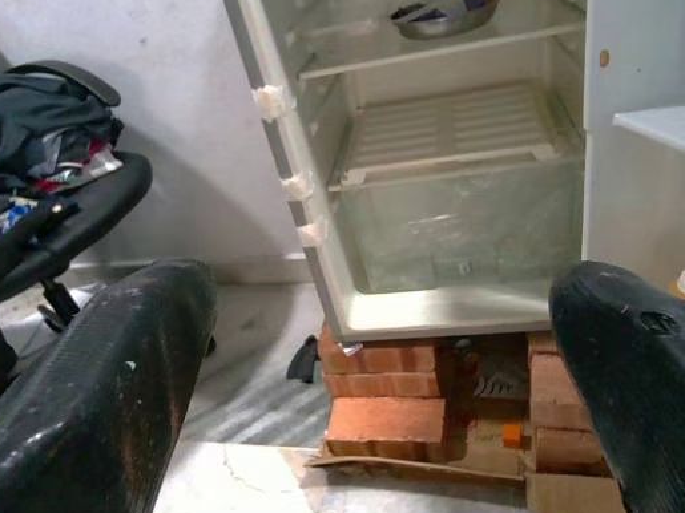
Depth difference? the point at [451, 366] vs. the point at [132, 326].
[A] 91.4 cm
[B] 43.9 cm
[A]
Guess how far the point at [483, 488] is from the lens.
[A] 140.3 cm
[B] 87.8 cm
[B]
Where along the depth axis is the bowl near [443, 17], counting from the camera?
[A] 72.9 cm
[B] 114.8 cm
[A]
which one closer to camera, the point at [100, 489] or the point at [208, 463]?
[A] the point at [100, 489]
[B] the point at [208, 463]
[A]
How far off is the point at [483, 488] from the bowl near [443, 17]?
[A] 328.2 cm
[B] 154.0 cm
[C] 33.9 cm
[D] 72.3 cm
[D]
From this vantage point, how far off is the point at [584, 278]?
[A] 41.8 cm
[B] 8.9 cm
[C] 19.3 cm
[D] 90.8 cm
[B]
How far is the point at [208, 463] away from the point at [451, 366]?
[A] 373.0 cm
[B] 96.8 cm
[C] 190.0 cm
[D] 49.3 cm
[D]
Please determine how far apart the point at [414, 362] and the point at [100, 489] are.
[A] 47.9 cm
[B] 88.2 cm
[B]
